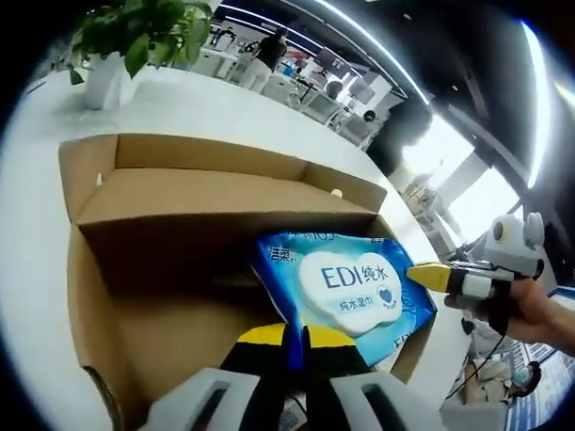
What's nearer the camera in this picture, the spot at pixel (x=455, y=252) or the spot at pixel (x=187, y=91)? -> The spot at pixel (x=187, y=91)
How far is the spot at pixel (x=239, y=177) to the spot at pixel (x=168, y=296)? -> Approximately 15.5 cm
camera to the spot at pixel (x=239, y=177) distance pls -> Approximately 23.2 cm
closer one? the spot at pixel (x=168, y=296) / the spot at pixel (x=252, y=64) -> The spot at pixel (x=168, y=296)
